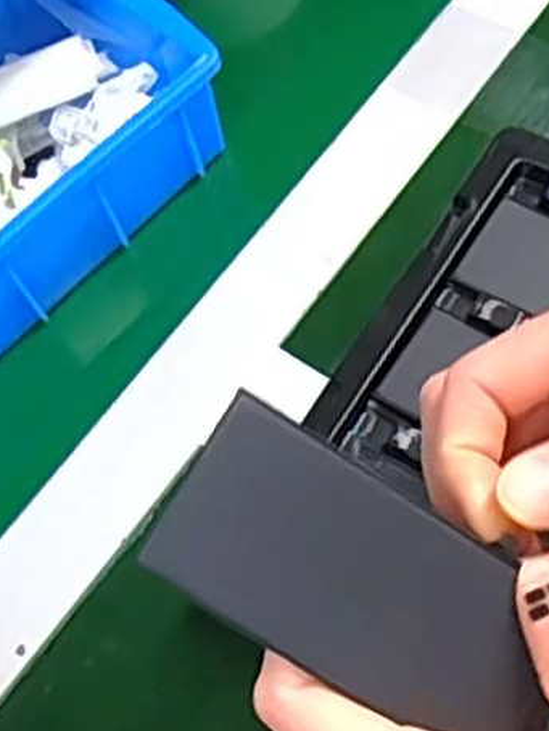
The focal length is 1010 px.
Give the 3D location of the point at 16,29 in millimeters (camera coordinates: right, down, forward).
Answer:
(-120, -156, 467)

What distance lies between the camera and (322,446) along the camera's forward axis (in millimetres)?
231

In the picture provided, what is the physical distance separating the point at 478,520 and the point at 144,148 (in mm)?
237

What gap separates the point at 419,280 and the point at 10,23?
0.230 meters

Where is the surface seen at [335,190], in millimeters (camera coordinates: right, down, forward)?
(27, -77, 443)

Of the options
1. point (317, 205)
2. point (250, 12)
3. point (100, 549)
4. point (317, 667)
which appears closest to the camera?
point (317, 667)

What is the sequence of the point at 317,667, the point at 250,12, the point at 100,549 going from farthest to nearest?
the point at 250,12 > the point at 100,549 > the point at 317,667

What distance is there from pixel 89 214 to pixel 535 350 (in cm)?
22.7

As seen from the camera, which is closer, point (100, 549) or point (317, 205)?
point (100, 549)

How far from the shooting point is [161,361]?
1.393 ft

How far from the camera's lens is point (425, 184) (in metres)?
0.442

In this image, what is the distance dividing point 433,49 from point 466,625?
1.038ft

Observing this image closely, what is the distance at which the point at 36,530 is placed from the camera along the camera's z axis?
1.342ft

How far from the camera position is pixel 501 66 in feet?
1.486

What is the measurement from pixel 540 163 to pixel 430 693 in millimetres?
239

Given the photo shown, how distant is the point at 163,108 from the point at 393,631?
25.5 centimetres

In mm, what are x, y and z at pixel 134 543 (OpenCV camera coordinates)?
(-53, 67, 394)

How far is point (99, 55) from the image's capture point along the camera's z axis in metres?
0.464

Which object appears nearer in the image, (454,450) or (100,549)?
(454,450)

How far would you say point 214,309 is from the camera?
42.5 cm

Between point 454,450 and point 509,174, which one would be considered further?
point 509,174

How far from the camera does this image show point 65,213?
1.336ft

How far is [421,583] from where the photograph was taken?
23.3cm
